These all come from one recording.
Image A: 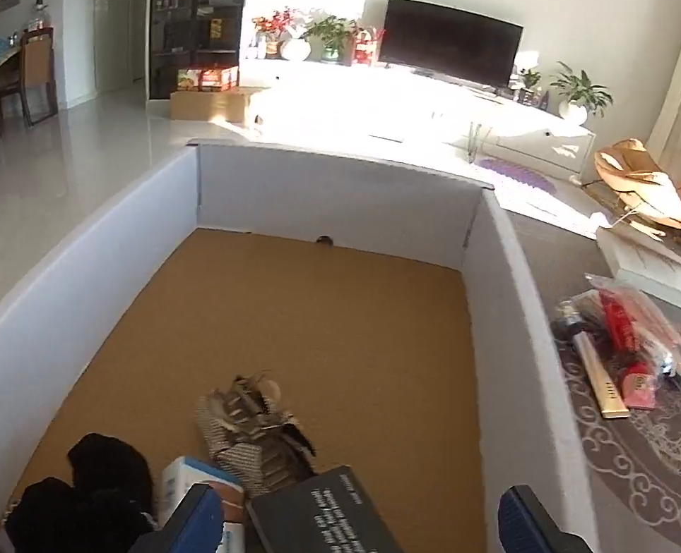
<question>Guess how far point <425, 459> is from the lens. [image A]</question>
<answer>I'd estimate 10.8 inches.</answer>
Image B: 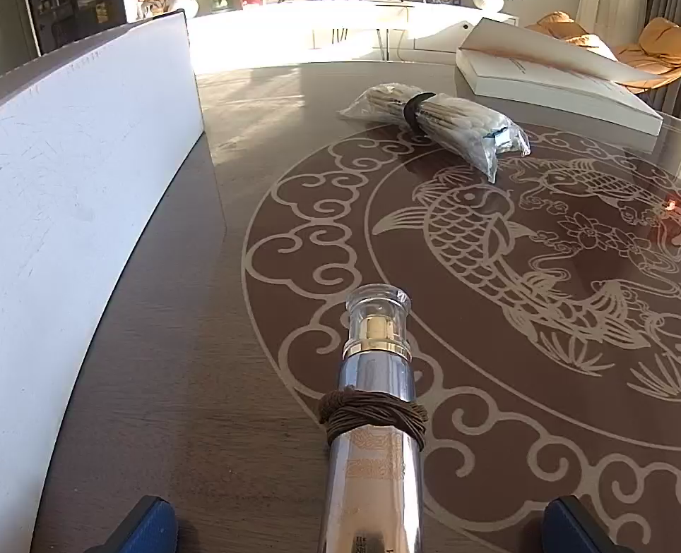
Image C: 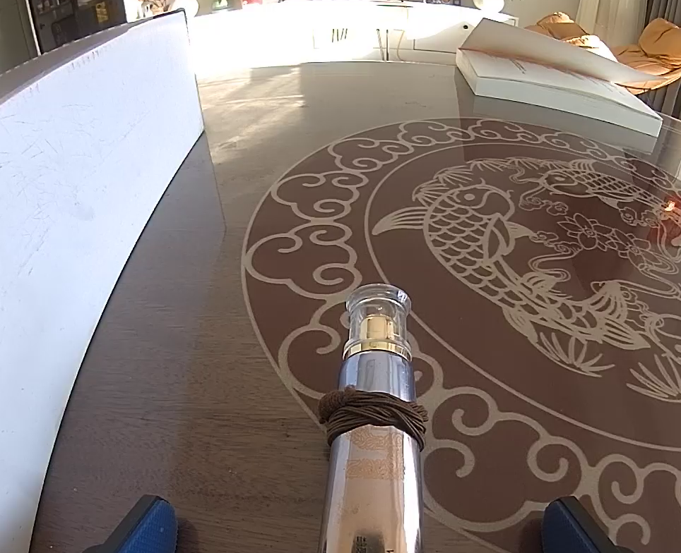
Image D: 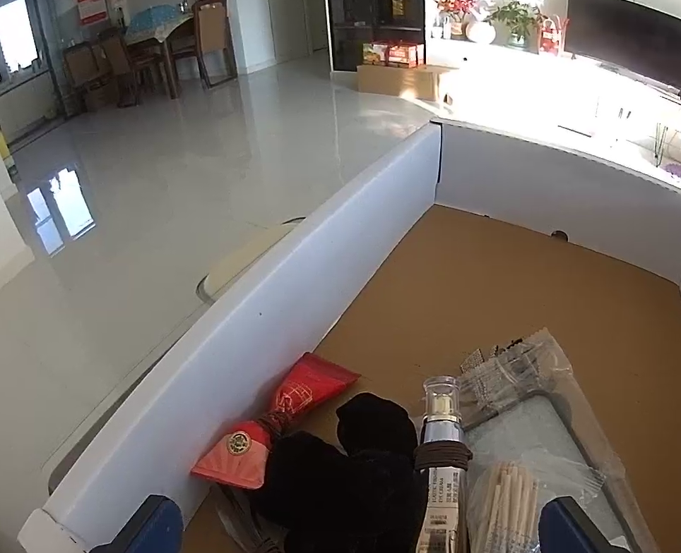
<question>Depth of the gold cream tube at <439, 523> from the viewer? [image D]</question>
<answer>6.4 inches.</answer>
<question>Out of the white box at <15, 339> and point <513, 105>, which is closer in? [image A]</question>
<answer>The white box at <15, 339> is closest.</answer>
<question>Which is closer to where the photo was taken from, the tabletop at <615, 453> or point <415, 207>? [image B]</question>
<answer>Going with the tabletop at <615, 453>.</answer>
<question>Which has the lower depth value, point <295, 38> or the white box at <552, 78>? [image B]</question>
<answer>the white box at <552, 78></answer>
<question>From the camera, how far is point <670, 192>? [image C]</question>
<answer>It's about 10.8 inches away.</answer>
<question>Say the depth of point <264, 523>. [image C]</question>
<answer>The camera is 4.3 inches from point <264, 523>.</answer>
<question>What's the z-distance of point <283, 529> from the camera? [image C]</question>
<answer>4.3 inches from the camera.</answer>
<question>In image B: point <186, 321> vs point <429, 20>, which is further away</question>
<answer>Point <429, 20> is the farther one.</answer>
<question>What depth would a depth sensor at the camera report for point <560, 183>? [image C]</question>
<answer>It's 10.4 inches away.</answer>
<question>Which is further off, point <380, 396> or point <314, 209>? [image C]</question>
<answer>Point <314, 209> is deeper.</answer>
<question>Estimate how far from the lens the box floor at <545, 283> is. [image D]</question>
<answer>15.4 inches from the camera.</answer>
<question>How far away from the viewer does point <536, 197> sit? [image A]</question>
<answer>The depth is 95.4 inches.</answer>
